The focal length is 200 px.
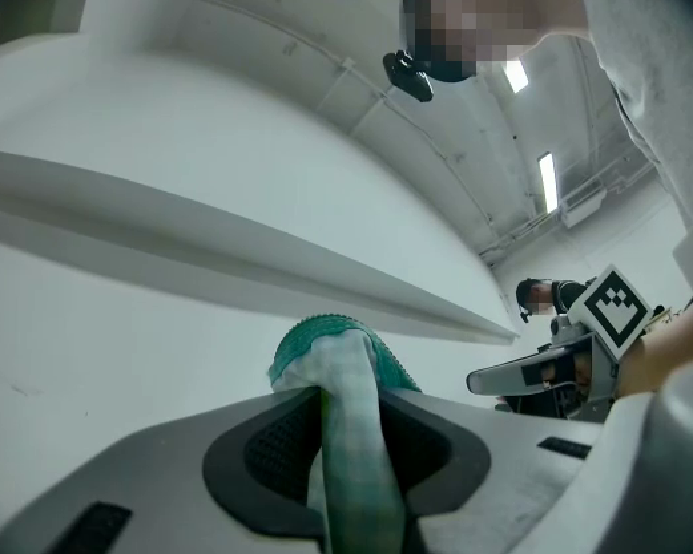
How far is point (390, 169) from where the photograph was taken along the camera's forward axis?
74.23 inches

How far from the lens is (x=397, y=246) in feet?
2.990

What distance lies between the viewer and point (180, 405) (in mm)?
281

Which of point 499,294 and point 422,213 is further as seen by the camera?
point 499,294

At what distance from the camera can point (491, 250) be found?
3.443 metres

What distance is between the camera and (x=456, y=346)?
47.97 inches

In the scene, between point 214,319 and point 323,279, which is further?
point 323,279

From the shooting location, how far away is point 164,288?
371 mm

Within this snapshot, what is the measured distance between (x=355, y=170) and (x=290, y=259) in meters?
0.843

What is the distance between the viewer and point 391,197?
1.332m

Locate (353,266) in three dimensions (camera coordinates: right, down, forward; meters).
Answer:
(0.022, -0.035, 0.655)

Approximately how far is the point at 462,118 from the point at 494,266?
333.5 centimetres

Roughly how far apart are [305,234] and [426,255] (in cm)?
83.2

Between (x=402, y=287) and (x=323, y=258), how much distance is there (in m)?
0.388

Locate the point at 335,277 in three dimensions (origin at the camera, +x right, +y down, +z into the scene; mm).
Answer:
(-37, 0, 697)

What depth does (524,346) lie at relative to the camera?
10.090 feet

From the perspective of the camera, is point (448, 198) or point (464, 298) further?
point (448, 198)
